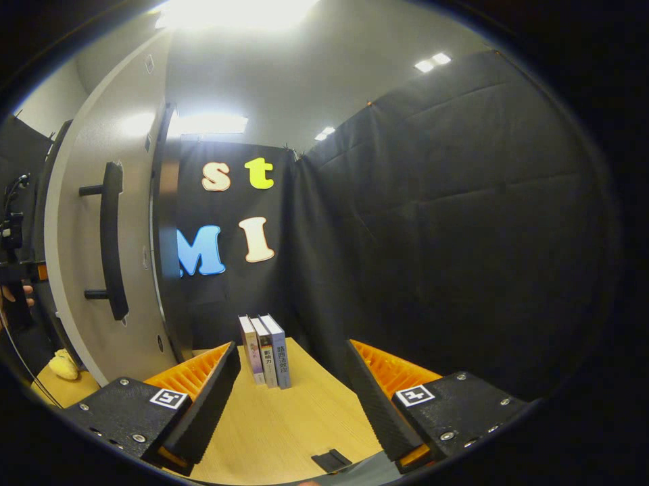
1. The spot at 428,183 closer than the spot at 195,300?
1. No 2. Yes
2
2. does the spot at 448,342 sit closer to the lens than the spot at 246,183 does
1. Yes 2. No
1
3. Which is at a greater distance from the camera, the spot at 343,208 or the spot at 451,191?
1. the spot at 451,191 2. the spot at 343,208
2
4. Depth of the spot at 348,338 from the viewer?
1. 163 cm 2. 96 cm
2
